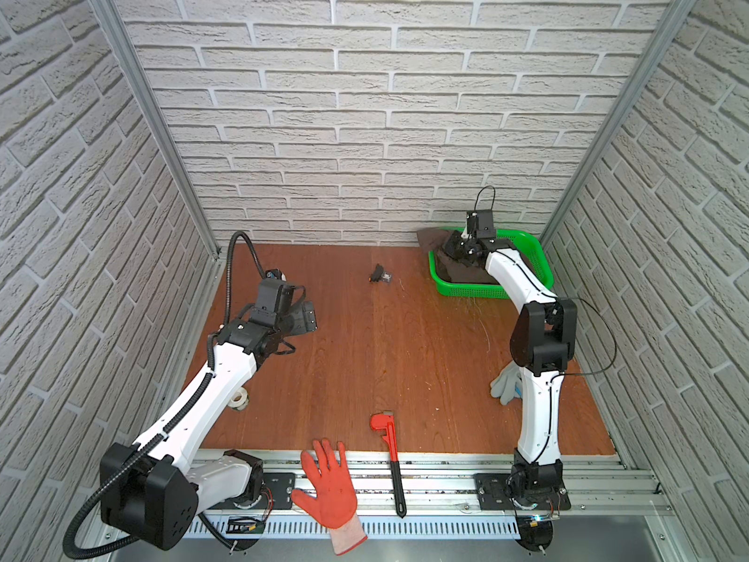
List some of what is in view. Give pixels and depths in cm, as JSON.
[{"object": "small black metal object", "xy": [378, 275], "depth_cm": 114.7}]
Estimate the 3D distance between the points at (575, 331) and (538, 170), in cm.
63.6
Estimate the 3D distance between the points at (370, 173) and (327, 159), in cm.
13.6
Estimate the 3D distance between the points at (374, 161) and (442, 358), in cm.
61.8
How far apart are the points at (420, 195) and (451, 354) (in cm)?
51.8
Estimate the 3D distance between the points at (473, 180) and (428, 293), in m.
0.387
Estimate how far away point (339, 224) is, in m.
1.199
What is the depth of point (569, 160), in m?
1.014
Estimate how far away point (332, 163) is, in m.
1.020
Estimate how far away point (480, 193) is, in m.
0.840
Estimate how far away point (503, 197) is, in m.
1.122
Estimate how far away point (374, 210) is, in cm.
116.2
